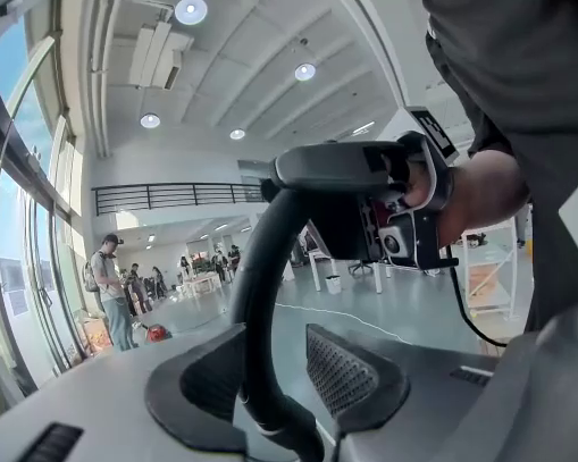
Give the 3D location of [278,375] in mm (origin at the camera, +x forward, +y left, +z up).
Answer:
(1187, 69, -1231)

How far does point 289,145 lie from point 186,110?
5.406m

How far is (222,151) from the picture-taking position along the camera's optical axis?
21.335 feet

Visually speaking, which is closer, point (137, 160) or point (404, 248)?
point (404, 248)

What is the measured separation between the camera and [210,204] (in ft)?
19.045

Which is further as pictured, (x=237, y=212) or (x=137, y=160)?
(x=237, y=212)

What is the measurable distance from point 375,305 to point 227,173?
6795 mm

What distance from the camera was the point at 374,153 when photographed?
127mm

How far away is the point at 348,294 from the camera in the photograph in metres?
2.659

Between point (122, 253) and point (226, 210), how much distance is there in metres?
5.731

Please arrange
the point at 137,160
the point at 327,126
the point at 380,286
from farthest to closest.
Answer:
the point at 327,126
the point at 137,160
the point at 380,286

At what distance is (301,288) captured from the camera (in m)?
3.507

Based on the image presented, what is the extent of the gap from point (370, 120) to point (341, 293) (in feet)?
29.141

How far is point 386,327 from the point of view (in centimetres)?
151.3

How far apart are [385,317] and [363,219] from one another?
2.088 m

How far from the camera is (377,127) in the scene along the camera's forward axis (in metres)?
8.241

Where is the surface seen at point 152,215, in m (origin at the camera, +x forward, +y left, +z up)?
(4.287, 4.069, 0.535)

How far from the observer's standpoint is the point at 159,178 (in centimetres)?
465.1

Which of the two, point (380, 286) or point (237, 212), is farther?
point (237, 212)

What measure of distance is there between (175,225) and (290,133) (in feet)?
21.693

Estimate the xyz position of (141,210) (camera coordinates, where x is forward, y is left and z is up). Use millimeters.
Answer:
(4057, 4323, 671)

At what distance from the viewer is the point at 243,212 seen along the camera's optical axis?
267.08 inches

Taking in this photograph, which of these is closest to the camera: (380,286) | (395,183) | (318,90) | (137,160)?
(395,183)
